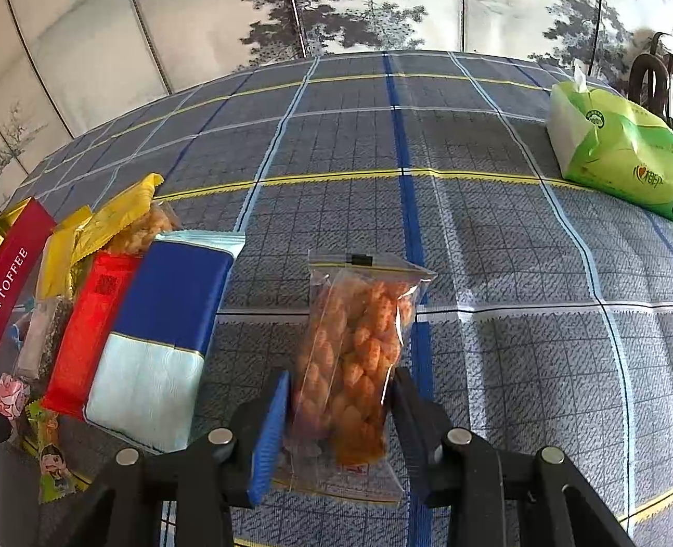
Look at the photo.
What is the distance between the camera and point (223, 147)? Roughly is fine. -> 27 centimetres or so.
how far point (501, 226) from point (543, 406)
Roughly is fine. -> About 10 centimetres, straight-line.
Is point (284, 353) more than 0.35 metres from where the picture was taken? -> No.
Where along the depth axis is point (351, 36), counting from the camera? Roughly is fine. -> Depth: 74 centimetres.
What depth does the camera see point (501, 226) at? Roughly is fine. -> I'd say 17 centimetres.
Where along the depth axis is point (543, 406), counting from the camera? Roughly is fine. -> Somewhere near 10 centimetres.
